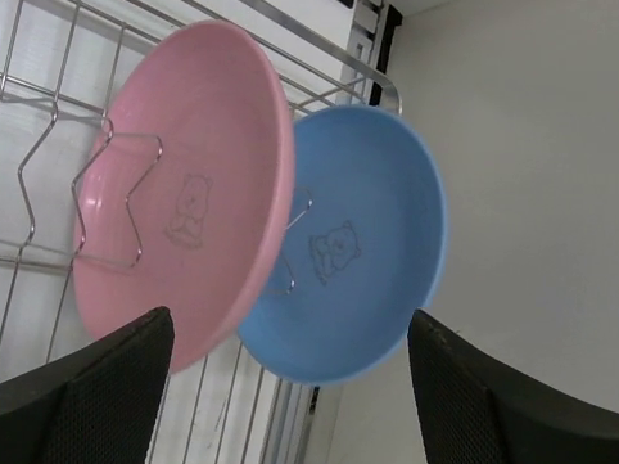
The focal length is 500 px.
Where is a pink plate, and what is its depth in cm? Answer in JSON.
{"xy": [194, 198], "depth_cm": 28.6}
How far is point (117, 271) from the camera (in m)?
0.314
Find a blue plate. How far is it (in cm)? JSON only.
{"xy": [365, 255], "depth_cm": 35.5}
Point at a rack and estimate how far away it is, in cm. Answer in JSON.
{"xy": [22, 37], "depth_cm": 32.0}
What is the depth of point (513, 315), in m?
0.421
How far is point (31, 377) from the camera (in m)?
0.092
